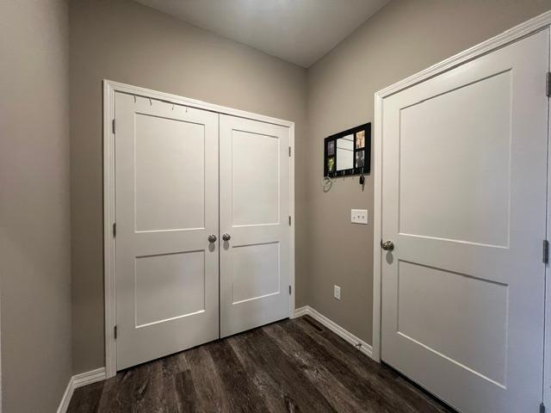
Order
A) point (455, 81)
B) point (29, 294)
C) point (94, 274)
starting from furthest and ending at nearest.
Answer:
1. point (94, 274)
2. point (455, 81)
3. point (29, 294)

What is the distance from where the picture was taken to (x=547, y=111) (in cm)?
99

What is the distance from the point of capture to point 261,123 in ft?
7.04

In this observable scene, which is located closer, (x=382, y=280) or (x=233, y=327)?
(x=382, y=280)

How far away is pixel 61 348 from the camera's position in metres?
1.29

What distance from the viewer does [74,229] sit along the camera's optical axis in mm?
1464

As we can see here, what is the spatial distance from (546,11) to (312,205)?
183 cm

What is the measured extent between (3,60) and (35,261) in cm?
81

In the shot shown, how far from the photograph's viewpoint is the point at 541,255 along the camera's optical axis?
1.01m

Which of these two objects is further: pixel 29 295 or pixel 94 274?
pixel 94 274

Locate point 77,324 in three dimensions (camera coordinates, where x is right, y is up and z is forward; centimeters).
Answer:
(-131, -78, 147)

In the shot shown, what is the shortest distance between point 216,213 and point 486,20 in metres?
2.06

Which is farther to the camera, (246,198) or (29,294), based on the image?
(246,198)

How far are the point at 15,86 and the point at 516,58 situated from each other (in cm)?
219

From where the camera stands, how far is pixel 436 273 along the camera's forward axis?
4.53 ft

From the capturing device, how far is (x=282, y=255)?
2.30 m

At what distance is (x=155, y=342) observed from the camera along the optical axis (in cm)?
171

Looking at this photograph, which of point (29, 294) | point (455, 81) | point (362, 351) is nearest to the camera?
point (29, 294)

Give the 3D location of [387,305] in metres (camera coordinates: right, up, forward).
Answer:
(0.83, -0.74, 1.66)

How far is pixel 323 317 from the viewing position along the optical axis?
2256mm

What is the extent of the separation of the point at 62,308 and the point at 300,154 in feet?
7.19

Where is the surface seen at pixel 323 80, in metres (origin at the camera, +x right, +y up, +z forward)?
(0.48, 1.26, 2.23)

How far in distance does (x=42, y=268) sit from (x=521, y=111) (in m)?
2.40
